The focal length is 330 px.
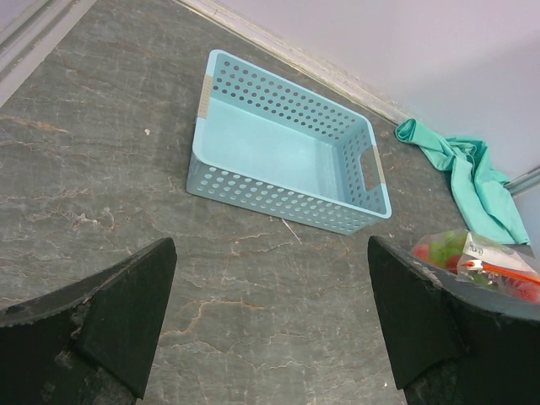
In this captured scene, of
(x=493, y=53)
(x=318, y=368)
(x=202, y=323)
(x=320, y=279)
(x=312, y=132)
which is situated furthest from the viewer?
(x=493, y=53)

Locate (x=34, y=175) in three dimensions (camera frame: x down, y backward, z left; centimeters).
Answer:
(-2.8, -34.8, 25.8)

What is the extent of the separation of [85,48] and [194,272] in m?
0.36

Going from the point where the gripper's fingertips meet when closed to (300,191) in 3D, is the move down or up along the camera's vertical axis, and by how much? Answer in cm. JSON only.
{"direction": "up", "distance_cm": 3.2}

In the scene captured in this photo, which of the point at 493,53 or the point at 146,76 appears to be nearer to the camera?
the point at 146,76

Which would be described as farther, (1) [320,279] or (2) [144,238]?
(1) [320,279]

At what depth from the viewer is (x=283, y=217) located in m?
0.48

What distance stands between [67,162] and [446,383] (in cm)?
41.4

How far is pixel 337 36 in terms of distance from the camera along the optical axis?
692mm

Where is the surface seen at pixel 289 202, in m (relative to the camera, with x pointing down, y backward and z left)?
(0.001, -0.437, -0.019)

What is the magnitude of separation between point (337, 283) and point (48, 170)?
390 mm

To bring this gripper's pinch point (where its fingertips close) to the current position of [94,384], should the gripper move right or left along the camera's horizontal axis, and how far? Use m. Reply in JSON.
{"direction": "left", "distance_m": 0.043}

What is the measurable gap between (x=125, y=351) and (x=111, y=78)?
1.516ft

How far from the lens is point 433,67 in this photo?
726mm

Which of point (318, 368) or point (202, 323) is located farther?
point (318, 368)

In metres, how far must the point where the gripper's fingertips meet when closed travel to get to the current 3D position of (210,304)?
0.25

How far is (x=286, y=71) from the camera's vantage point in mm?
685

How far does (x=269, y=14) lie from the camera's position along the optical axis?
66.9 cm

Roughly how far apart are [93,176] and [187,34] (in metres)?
0.35

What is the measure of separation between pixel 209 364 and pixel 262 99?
1.290 ft

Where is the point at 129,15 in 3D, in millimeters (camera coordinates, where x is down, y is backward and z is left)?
(-309, -540, 242)

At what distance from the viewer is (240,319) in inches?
15.01

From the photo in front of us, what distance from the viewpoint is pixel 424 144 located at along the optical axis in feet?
2.61

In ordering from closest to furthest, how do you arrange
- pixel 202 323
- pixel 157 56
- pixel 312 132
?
pixel 202 323 < pixel 157 56 < pixel 312 132

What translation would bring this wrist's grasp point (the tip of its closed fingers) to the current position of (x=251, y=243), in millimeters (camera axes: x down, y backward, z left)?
(36, -290, 29)

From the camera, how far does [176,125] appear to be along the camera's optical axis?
0.47 m

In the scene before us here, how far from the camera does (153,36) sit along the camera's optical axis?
542mm
